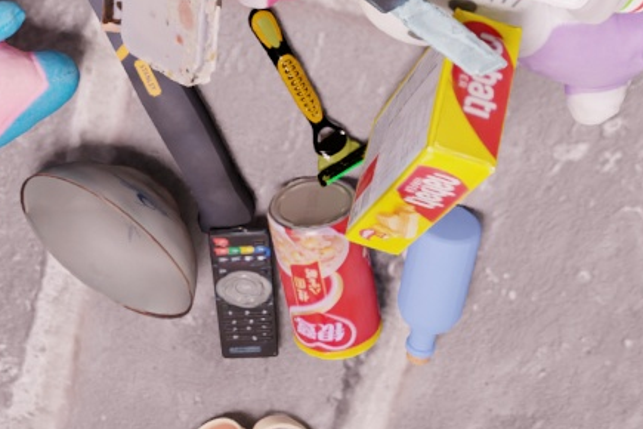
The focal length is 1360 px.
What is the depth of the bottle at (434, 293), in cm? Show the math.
Edges: (457, 205), (419, 362)
Actual size across the line of sight: about 11.8 cm
Size in pixels = sqrt((457 - 419)^2 + (362 - 205)^2) = 162 px
Distance = focal length * actual size / size in pixels = 1360 * 11.8 / 162 = 99.1 cm
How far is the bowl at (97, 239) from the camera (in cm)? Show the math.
Edges: (25, 179), (195, 293)
Actual size across the line of sight: about 14.9 cm
Size in pixels = sqrt((195 - 25)^2 + (293 - 179)^2) = 205 px
Distance = focal length * actual size / size in pixels = 1360 * 14.9 / 205 = 98.8 cm
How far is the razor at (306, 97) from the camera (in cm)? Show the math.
Edges: (272, 9), (347, 175)
Actual size across the line of sight: about 12.6 cm
Size in pixels = sqrt((347 - 272)^2 + (175 - 9)^2) = 182 px
Distance = focal length * actual size / size in pixels = 1360 * 12.6 / 182 = 94.2 cm
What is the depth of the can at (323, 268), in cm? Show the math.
Edges: (300, 176), (345, 359)
Actual size across the line of sight: about 13.6 cm
Size in pixels = sqrt((345 - 300)^2 + (359 - 176)^2) = 188 px
Distance = focal length * actual size / size in pixels = 1360 * 13.6 / 188 = 98.4 cm
